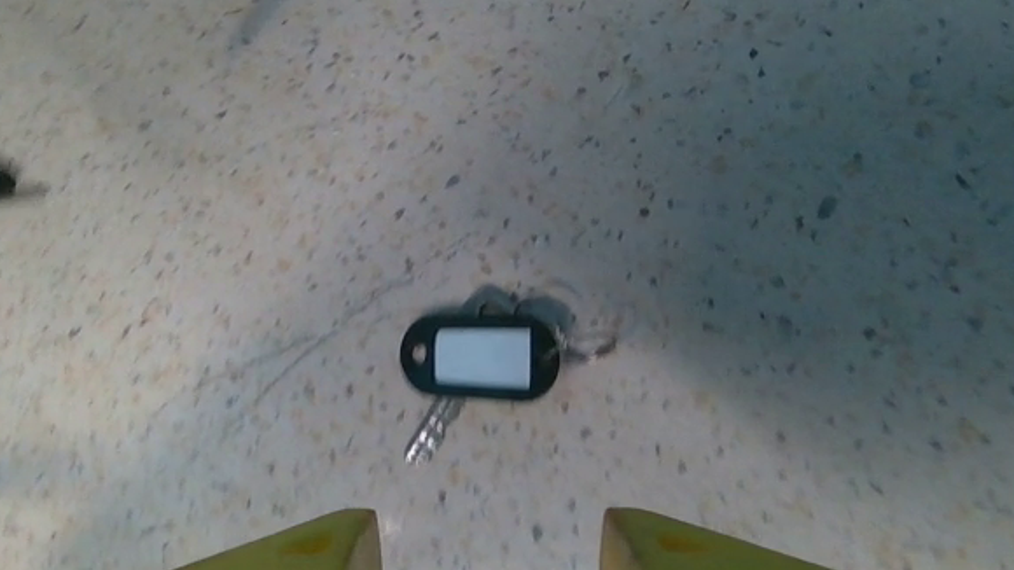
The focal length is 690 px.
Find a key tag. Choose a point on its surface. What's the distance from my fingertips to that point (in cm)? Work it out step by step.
Where the fingertips would meet: pixel (490, 544), depth ≈ 9.3 cm
Key tag: pixel (483, 357), depth ≈ 18.0 cm
Ahead = object depth - fingertip depth = 18.0 - 9.3 = 8.7 cm
Right of the fingertips ≈ 0.0 cm
Down from the fingertips ≈ -1.7 cm
Straight-line distance = √(ahead² + right² + down²) = √(8.7² + 0.0² + (-1.7)²) = 8.9 cm
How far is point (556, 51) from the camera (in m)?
0.185
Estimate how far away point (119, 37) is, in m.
0.253
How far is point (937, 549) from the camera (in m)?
0.142
